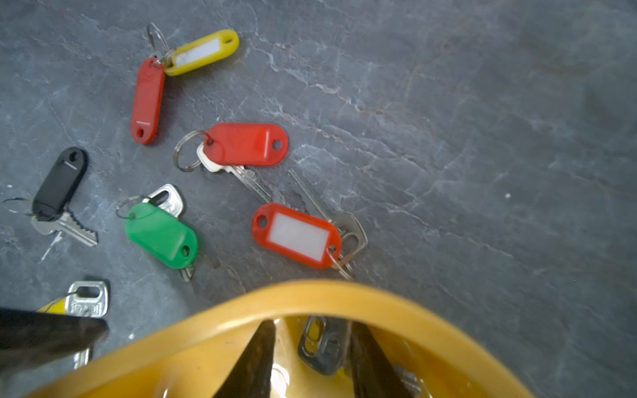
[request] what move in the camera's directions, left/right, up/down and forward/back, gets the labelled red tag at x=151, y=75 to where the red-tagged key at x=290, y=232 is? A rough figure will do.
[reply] 3 inches to the right, 3 inches down, 1 inch back.
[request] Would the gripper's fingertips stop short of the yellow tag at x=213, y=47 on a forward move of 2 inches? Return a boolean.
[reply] True
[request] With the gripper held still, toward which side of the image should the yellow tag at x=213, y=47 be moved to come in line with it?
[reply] Right.
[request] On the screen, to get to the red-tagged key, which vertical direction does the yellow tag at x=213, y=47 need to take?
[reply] Down.
